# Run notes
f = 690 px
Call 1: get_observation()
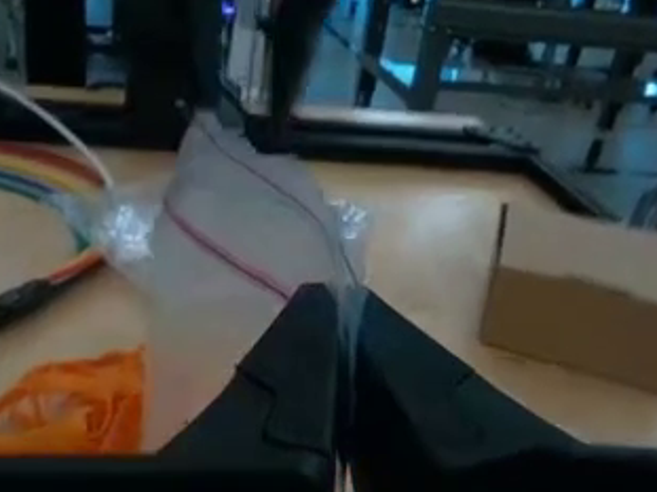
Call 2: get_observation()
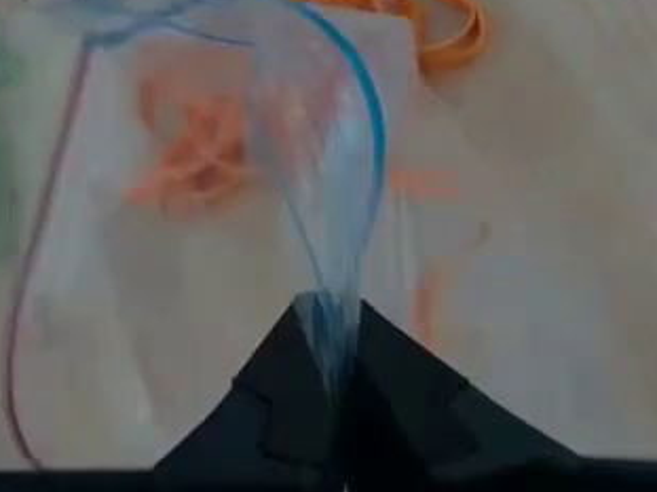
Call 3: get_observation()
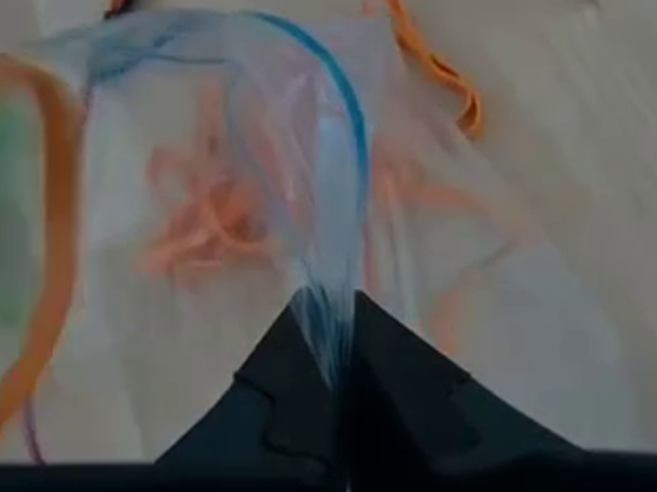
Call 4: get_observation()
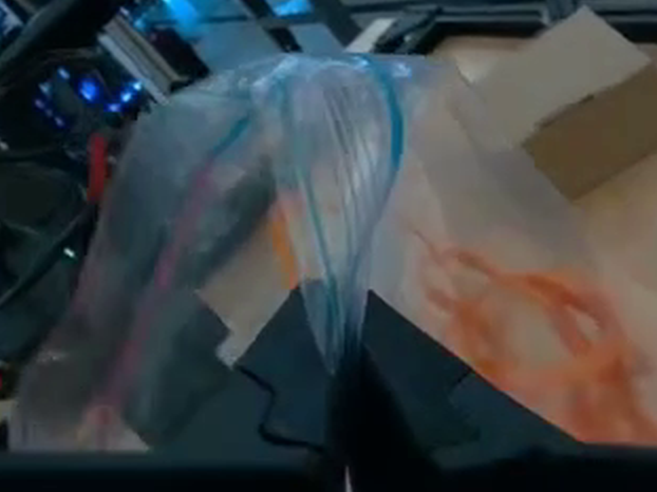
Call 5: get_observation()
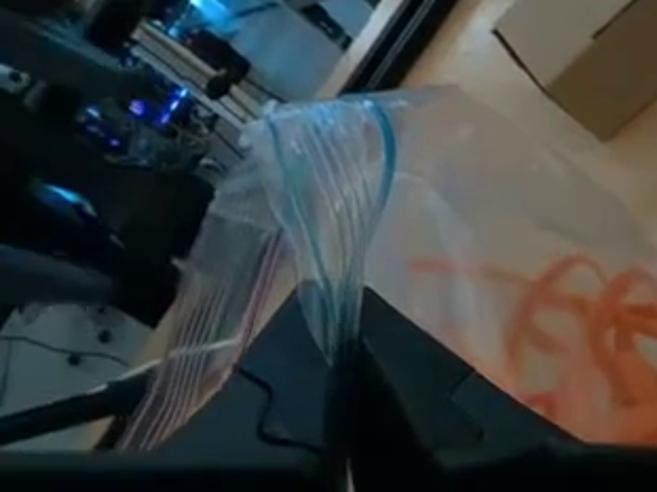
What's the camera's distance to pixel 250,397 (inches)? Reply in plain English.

It's roughly 3 inches from the lens.

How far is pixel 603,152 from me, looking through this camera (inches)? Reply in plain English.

Around 15 inches.

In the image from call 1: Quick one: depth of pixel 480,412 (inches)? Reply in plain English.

3 inches.

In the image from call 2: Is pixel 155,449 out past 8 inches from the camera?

yes

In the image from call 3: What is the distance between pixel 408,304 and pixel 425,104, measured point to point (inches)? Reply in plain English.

I get 3 inches.

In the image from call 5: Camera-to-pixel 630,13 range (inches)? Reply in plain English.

I'd say 14 inches.

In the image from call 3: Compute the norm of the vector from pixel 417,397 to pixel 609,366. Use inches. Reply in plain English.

Approximately 8 inches.

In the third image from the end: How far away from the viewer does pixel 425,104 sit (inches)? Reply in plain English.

It's 11 inches away.

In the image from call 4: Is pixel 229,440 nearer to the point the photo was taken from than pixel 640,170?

yes

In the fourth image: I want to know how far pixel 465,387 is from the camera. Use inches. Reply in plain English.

Around 3 inches.

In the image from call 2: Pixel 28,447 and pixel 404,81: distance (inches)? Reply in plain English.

Straight line: 10 inches.

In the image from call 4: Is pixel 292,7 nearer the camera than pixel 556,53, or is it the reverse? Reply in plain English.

Pixel 556,53, by the look of it.

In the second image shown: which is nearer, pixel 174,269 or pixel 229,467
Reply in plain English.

Going with pixel 229,467.

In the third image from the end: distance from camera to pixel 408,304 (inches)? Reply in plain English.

Pixel 408,304 sits about 11 inches away.

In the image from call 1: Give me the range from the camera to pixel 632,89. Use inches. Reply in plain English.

Estimated at 106 inches.

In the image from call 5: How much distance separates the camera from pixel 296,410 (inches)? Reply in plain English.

About 3 inches.

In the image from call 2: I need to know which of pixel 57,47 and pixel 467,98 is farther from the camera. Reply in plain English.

Pixel 57,47 is the more distant one.

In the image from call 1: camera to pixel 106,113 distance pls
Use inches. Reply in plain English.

Pixel 106,113 sits about 25 inches away.

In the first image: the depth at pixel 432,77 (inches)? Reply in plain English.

That's 88 inches.

